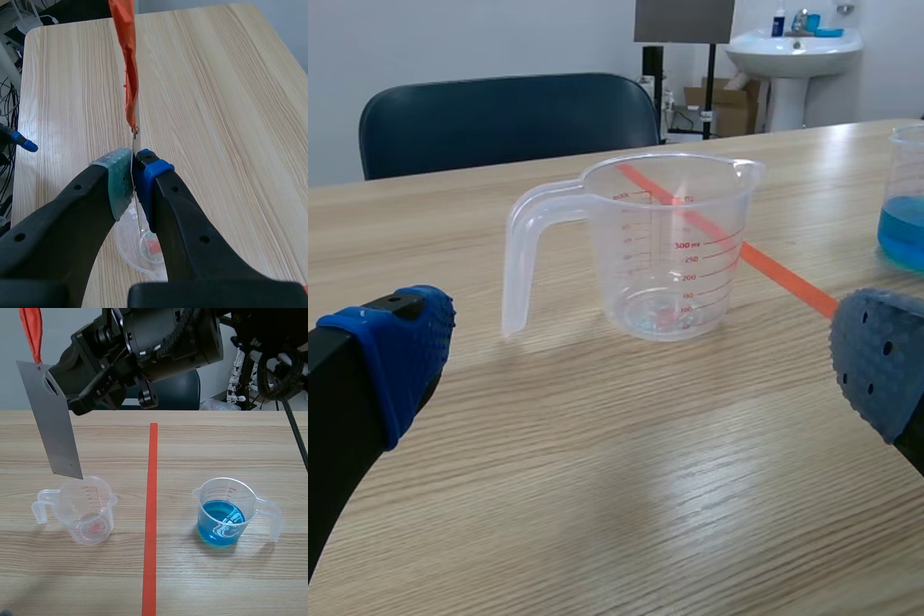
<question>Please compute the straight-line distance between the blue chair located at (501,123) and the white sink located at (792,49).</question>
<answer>~1.441 metres</answer>
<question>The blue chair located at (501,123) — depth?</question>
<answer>~0.708 metres</answer>
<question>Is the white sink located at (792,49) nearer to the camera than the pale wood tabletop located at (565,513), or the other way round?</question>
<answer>The pale wood tabletop</answer>
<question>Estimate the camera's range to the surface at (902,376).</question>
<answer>~0.095 metres</answer>
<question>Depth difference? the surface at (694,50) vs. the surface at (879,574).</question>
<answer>~1.640 metres</answer>
